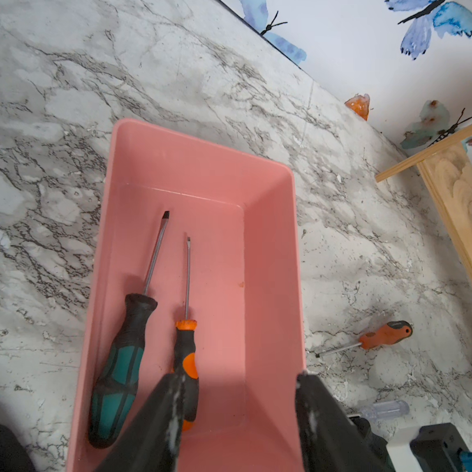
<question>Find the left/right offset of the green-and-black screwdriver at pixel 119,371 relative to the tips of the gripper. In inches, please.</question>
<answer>Probably 3.5 inches to the left.</answer>
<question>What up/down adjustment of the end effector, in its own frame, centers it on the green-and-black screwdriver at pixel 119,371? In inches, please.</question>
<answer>Go 3.5 inches down.</answer>
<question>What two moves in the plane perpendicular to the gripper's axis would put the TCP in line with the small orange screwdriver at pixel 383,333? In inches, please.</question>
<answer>Move 7.4 inches to the right and 7.3 inches down.</answer>
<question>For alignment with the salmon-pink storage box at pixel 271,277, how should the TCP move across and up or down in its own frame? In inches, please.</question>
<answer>In the tool frame, pointing the fingers straight at the salmon-pink storage box at pixel 271,277 calls for a shift of 1.2 inches to the right and 2.6 inches down.</answer>
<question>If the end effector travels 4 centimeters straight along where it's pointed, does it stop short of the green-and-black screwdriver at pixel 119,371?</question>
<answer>yes</answer>
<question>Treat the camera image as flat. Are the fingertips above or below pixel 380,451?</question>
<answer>The fingertips appear above pixel 380,451 in the camera image.</answer>
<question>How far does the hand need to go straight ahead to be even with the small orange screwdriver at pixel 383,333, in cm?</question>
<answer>Around 20.2 centimeters to go.</answer>
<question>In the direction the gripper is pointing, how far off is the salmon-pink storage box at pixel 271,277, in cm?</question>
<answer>15.0 centimeters in the pointing direction.</answer>
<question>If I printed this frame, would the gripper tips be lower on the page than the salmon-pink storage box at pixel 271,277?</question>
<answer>Yes.</answer>
